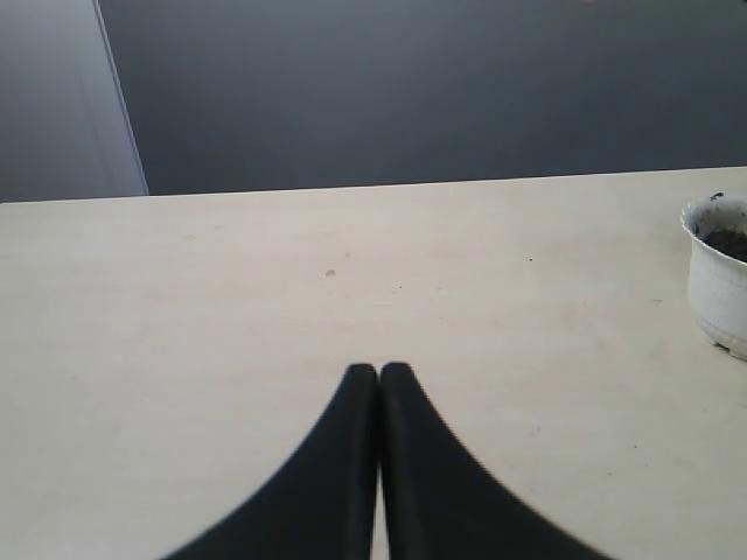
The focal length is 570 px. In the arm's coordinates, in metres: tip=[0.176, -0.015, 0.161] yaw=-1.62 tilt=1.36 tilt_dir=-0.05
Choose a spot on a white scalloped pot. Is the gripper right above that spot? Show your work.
White scalloped pot: pixel (717, 291)
Going straight down, the gripper lands: below the picture
Offset right in the picture ≈ 0.246 m
Offset up in the picture ≈ 0.254 m
Picture right, in the arm's axes = (cos(yaw), sin(yaw)) = (cos(-1.62), sin(-1.62)) = (-0.049, -0.999)
Picture up, in the arm's axes = (-sin(yaw), cos(yaw)) = (0.999, -0.049)
Move = offset right × picture right + offset up × picture up = 0.246 × (-0.049, -0.999) + 0.254 × (0.999, -0.049) = (0.242, -0.258) m
Target = tip + move = (0.176, -0.015) + (0.242, -0.258) = (0.418, -0.273) m
Distance to move = √(0.242² + (-0.258)²) = 0.354 m
Lined up (within 0.02 m)? 0.354 ≥ 0.02, so no
